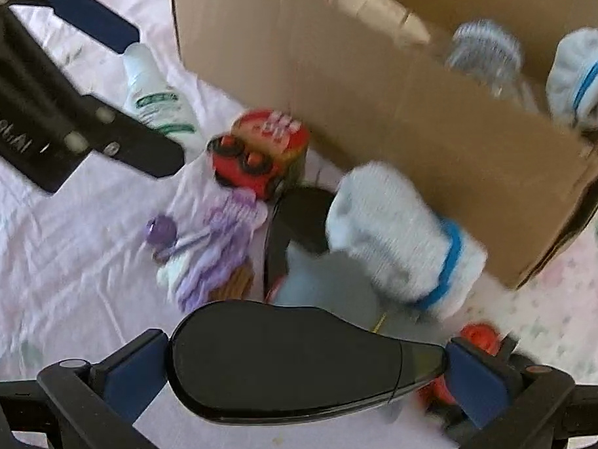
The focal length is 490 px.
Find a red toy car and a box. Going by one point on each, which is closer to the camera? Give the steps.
Red toy car: at (261, 154), depth ≈ 25.8 cm
Box: at (494, 166), depth ≈ 20.3 cm
Comparison: 20.3 < 25.8
Answer: box
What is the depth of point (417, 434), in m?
0.200
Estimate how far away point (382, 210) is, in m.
0.208
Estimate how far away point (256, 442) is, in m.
0.195
